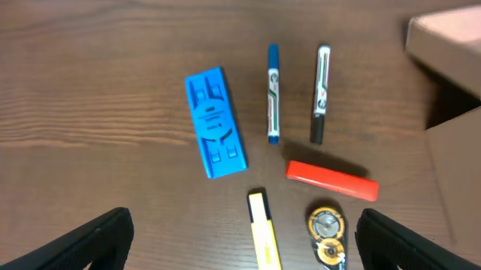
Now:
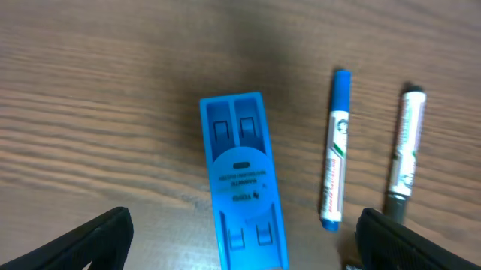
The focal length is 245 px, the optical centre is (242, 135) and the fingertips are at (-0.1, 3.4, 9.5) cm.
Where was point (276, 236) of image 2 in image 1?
[238, 150]
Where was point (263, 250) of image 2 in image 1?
[232, 161]
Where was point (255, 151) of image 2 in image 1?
[218, 100]
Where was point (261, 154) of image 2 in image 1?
[221, 101]
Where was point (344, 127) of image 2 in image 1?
[275, 78]
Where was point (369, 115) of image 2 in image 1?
[298, 70]
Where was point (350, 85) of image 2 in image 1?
[278, 52]
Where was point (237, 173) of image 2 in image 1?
[208, 114]
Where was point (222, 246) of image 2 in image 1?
[205, 160]
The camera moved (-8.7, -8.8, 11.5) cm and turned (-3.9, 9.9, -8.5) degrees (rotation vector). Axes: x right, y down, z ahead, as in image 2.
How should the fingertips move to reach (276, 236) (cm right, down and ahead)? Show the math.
In image 1: (238, 150)
Lens distortion: small
Without the rotation = (238, 150) rotated by (3.9, -9.9, 8.5) degrees = (194, 129)
Parallax in y = 129 - 236 = -107 px
Pixels from centre = 129 - 135 = -6 px
Depth = (focal length × move down - pixels from centre × move ahead) / parallax = (245 × (-8.8) - (-6) × 11.5) / (-107) = (-2156 - (-69)) / (-107) = -2087 / (-107) = 19.5 cm
Right of the camera = (x - centre x) × depth / focal length = (276 - 242) × 19.5 / 245 = 2.7 cm
Down from the camera = (y - centre y) × depth / focal length = (236 - 135) × 19.5 / 245 = 8.0 cm
Offset = (right, down, depth) - fingertips = (2.7, 8.0, 19.5) - (-0.1, 3.4, 9.5) = (2.8, 4.6, 10.0) cm
Would the fingertips close on that exact spot? no
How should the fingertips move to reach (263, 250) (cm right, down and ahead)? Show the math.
In image 1: (232, 161)
Lens distortion: small
Without the rotation = (232, 161) rotated by (3.9, -9.9, 8.5) degrees = (187, 140)
Parallax in y = 140 - 250 = -110 px
Pixels from centre = 140 - 135 = 5 px
Depth = (focal length × move down - pixels from centre × move ahead) / parallax = (245 × (-8.8) - 5 × 11.5) / (-110) = (-2156 - 57.5) / (-110) = -2213.5 / (-110) = 20.1 cm
Right of the camera = (x - centre x) × depth / focal length = (263 - 242) × 20.1 / 245 = 1.7 cm
Down from the camera = (y - centre y) × depth / focal length = (250 - 135) × 20.1 / 245 = 9.4 cm
Offset = (right, down, depth) - fingertips = (1.7, 9.4, 20.1) - (-0.1, 3.4, 9.5) = (1.8, 6.0, 10.6) cm
Would the fingertips close on that exact spot? no
